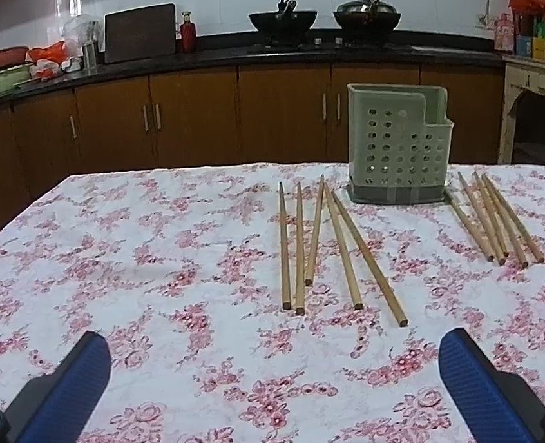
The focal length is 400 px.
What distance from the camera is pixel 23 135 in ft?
5.498

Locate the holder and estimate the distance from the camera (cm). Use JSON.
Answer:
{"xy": [398, 153], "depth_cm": 46.5}

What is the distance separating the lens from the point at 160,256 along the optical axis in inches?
15.83

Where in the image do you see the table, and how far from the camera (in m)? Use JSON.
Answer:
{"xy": [163, 385], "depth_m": 0.250}

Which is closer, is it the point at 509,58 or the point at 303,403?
the point at 303,403

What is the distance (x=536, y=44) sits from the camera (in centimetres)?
166.8

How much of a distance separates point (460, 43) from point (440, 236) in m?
2.025

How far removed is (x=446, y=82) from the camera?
150.8 cm

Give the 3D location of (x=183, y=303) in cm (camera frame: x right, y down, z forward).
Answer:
(-7.7, 7.1, 33.3)

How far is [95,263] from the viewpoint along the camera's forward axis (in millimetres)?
392

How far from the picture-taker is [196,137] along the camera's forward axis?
5.481 ft

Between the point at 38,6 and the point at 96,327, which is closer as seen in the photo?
the point at 96,327

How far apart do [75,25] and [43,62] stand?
0.934 ft

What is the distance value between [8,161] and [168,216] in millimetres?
1628

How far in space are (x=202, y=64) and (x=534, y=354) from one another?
1566mm

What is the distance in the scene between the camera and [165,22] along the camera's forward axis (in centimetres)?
191.9

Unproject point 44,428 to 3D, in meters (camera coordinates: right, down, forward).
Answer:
(-0.053, 0.047, 0.071)

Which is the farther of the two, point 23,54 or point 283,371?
point 23,54

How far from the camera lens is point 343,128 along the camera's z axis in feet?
5.345
